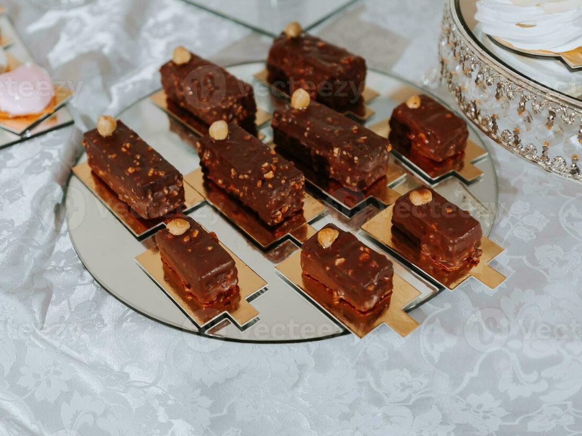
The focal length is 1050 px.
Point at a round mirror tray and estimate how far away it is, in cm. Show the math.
Pixel: (252, 246)
Endpoints: (71, 240), (493, 218)
Size in pixels = √((493 − 71)² + (240 − 218)²) = 423 px
Real size ≈ 33.3 cm
Depth = focal length × real size / size in pixels = 1050 × 33.3 / 423 = 82.7 cm
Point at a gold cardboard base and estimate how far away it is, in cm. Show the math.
Pixel: (426, 264)
Endpoints: (363, 229), (503, 280)
Size in pixels = √((503 − 363)² + (280 − 229)²) = 149 px
Real size ≈ 11.3 cm
Depth = focal length × real size / size in pixels = 1050 × 11.3 / 149 = 79.6 cm
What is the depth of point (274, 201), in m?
0.816
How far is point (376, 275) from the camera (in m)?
0.748
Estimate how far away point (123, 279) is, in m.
0.801
